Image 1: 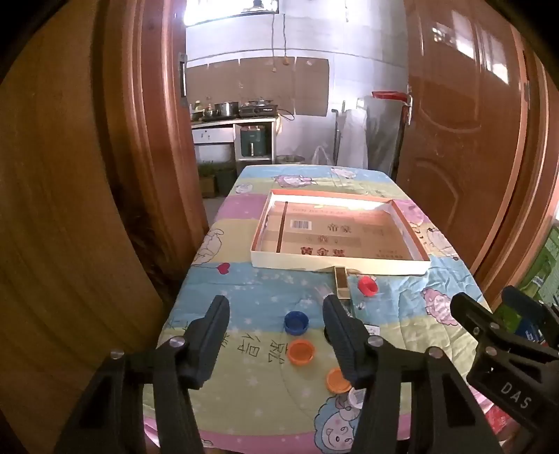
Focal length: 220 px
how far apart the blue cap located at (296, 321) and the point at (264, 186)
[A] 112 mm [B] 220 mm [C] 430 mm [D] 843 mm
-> C
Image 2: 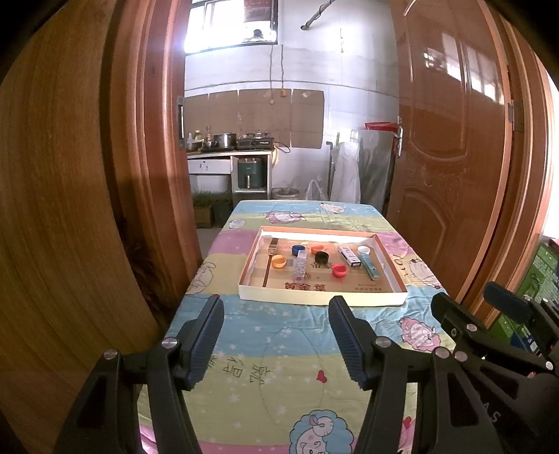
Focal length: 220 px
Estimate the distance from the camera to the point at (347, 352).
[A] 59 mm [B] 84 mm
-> B
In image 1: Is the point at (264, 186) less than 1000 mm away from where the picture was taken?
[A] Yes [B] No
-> A
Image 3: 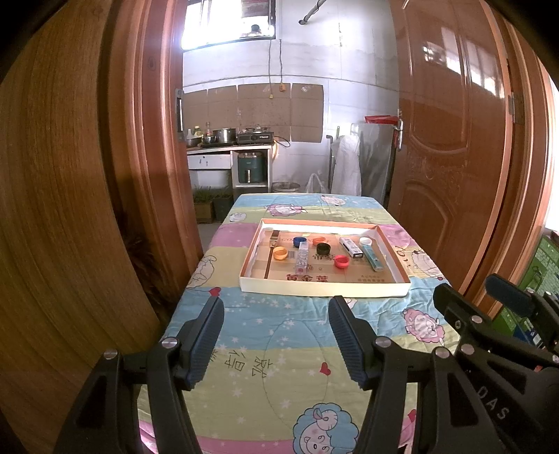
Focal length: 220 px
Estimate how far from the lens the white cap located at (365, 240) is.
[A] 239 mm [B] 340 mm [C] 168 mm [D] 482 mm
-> D
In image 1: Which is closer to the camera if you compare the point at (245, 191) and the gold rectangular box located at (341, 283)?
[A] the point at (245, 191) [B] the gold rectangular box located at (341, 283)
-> B
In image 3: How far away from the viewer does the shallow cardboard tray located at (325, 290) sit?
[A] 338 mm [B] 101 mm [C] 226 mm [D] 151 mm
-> A
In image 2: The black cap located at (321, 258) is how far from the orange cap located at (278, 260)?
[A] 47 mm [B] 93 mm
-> B
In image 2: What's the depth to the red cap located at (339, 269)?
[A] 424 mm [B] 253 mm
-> A
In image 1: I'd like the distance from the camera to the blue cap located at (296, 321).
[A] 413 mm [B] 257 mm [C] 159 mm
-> B
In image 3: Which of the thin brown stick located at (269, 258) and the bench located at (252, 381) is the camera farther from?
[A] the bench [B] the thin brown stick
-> B
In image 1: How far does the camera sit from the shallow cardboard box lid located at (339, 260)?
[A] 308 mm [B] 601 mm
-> A
